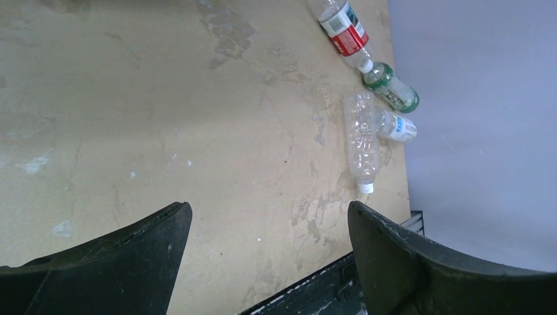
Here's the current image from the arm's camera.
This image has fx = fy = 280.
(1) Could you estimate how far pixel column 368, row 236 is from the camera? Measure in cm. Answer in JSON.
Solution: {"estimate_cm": 11.3}
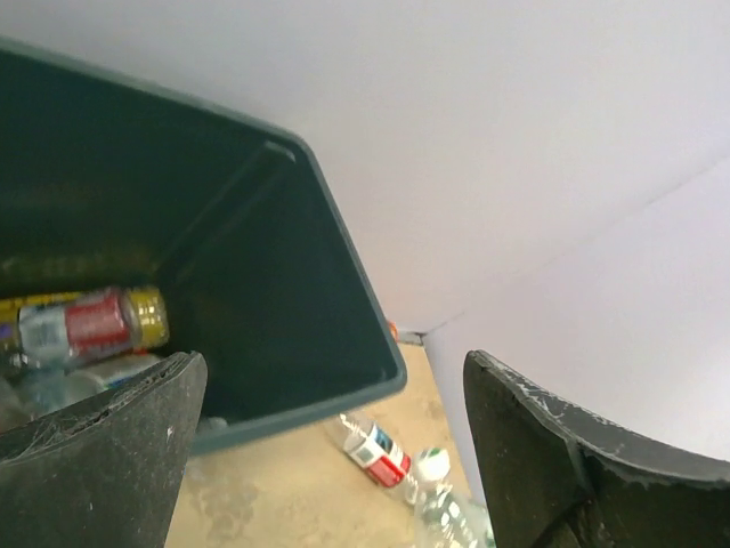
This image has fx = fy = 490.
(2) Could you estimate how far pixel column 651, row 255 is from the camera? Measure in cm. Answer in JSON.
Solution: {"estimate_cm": 85.0}
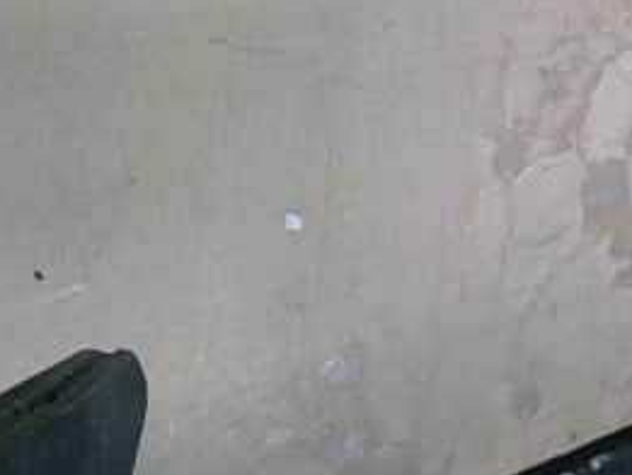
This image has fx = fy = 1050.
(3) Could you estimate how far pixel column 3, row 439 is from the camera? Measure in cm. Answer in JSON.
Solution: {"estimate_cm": 11.2}
